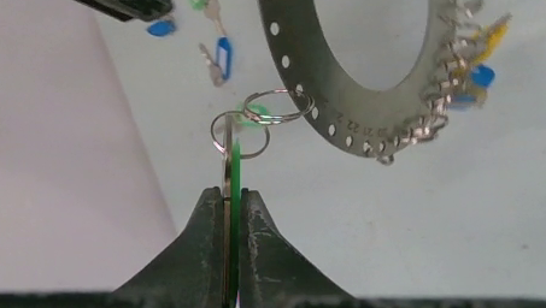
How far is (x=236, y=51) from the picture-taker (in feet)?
1.78

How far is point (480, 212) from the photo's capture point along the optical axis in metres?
0.41

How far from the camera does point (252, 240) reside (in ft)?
0.33

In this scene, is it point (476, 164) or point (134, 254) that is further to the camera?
point (134, 254)

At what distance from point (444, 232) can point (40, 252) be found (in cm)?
49.5

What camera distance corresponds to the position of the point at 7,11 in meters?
0.67

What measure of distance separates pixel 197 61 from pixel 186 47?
2.4 cm

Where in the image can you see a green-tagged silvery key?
[235, 163]

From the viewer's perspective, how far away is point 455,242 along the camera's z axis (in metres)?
0.43

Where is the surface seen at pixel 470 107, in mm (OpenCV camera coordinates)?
(140, -34, 377)

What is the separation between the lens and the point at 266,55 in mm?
513

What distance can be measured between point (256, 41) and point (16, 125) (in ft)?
1.17

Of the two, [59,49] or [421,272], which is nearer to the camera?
[421,272]

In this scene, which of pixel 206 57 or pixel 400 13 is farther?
pixel 206 57

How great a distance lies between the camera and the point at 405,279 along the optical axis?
485 mm

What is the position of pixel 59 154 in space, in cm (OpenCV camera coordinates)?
(-28.9, 0.1, 68.5)

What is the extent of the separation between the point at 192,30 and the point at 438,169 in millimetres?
316

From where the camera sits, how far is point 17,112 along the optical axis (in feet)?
2.16
